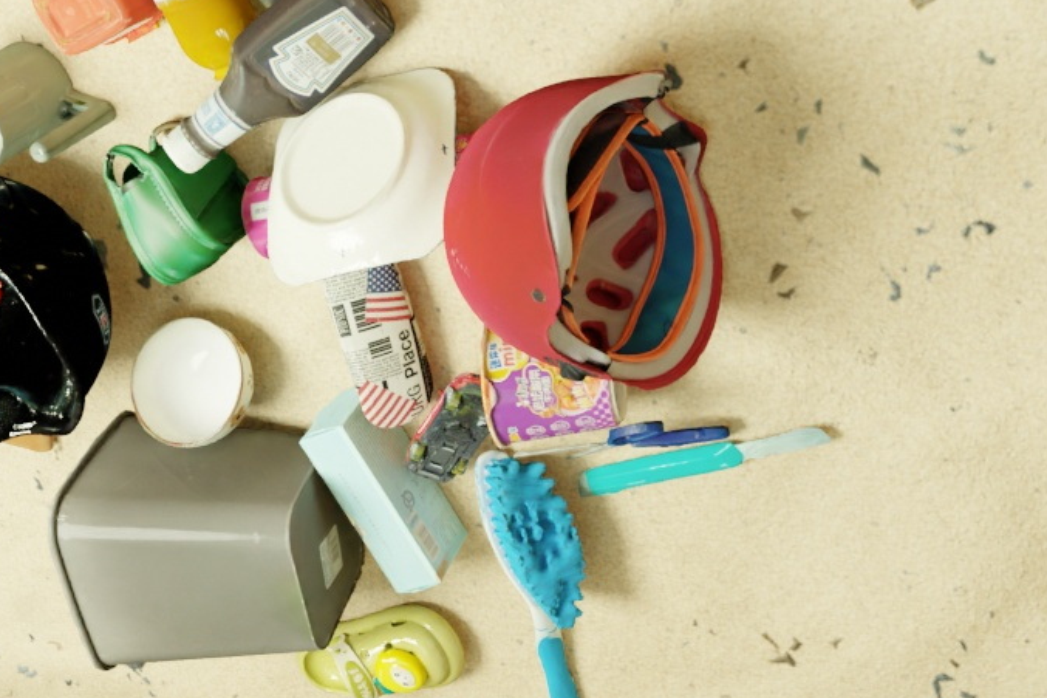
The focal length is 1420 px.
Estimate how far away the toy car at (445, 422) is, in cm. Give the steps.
Opposite edges: (480, 377), (417, 474)
Actual size across the line of sight ≈ 9.7 cm
Size in pixels = sqrt((480 - 417)^2 + (474 - 377)^2) = 116 px
Distance from the camera = focal length * actual size / size in pixels = 1420 * 9.7 / 116 = 118.7 cm
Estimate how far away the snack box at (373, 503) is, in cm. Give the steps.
Opposite edges: (326, 404), (440, 579)
Actual size across the line of sight ≈ 18.3 cm
Size in pixels = sqrt((440 - 326)^2 + (579 - 404)^2) = 209 px
Distance from the camera = focal length * actual size / size in pixels = 1420 * 18.3 / 209 = 124.3 cm
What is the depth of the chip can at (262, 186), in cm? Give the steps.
Opposite edges: (252, 247), (465, 135)
Actual size across the line of sight ≈ 18.7 cm
Size in pixels = sqrt((465 - 252)^2 + (247 - 135)^2) = 241 px
Distance from the camera = focal length * actual size / size in pixels = 1420 * 18.7 / 241 = 110.2 cm
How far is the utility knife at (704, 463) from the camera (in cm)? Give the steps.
Opposite edges: (579, 484), (826, 432)
Actual size across the line of sight ≈ 20.4 cm
Size in pixels = sqrt((826 - 579)^2 + (484 - 432)^2) = 252 px
Distance from the camera = focal length * actual size / size in pixels = 1420 * 20.4 / 252 = 115.0 cm
